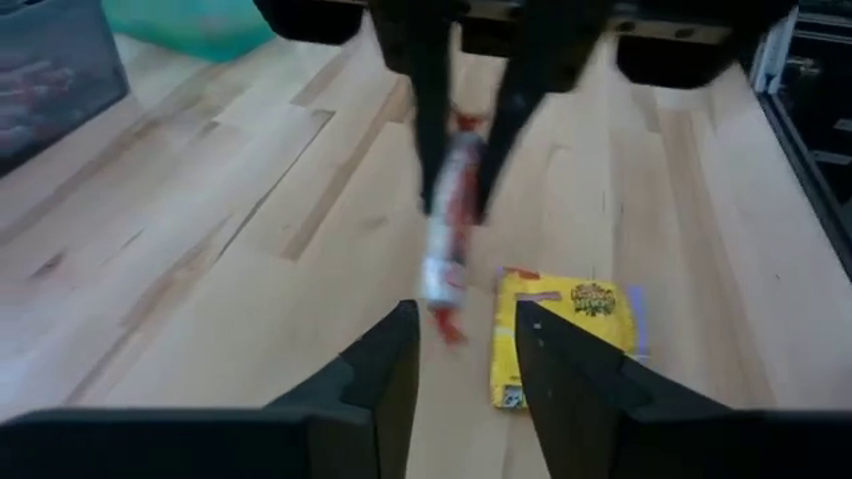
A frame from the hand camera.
What's the forward offset of the small yellow packet @ (590, 301) from the fingertips along the tool axis? I need it in centimetres. Answer: 10.3
Looking at the image, is the small yellow packet @ (590, 301) situated on the gripper's left or right? Answer: right
